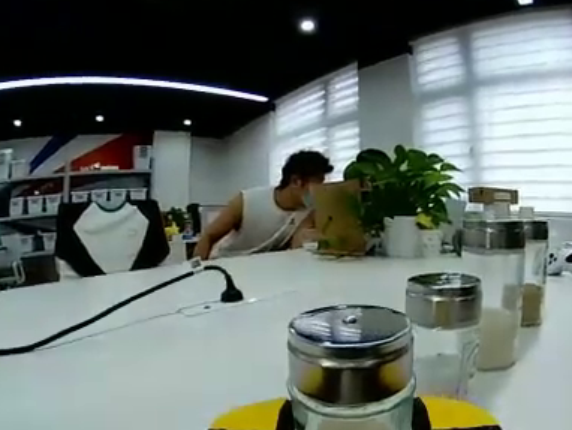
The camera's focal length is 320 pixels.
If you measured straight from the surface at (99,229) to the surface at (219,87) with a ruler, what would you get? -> 3.06 meters.
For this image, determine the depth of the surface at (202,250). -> 1.48 meters.
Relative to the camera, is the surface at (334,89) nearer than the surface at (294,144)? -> Yes.
